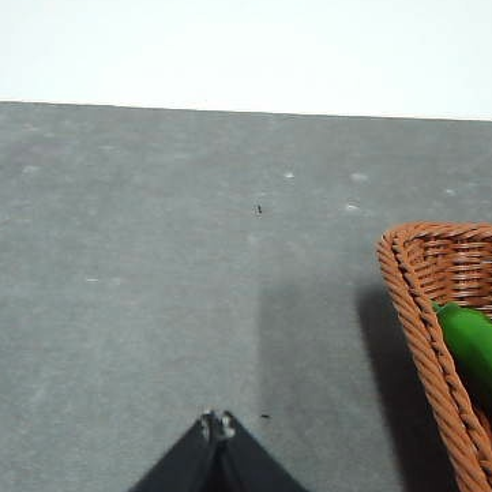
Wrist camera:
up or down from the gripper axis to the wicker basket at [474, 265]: down
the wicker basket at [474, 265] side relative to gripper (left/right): right
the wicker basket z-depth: 35.0 centimeters
